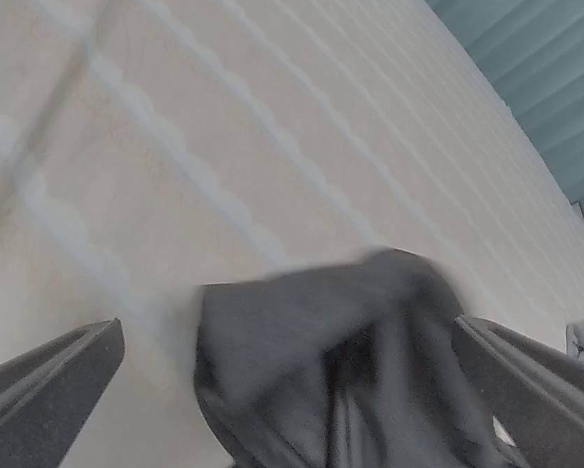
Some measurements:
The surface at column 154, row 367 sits 15.3 centimeters from the camera.
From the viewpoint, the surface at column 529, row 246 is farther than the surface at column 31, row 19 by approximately 39.7 centimeters.
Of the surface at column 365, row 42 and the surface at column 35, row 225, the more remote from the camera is the surface at column 365, row 42.
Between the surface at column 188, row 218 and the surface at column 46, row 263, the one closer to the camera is the surface at column 46, row 263.
